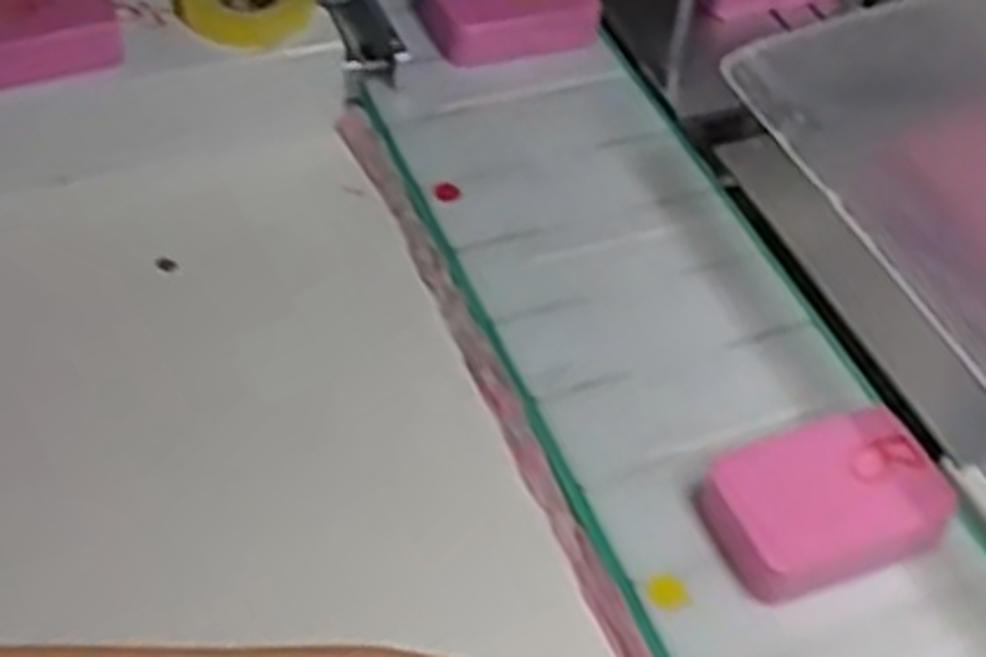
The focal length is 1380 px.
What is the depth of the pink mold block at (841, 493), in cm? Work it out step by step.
Opposite edges: (713, 541), (934, 462)
True size ~ 7.5 cm
Size in the image = sqrt((934 - 713)**2 + (541 - 462)**2) = 235 px
Depth = focal length * true size / size in the image = 1380 * 7.5 / 235 = 44.0 cm
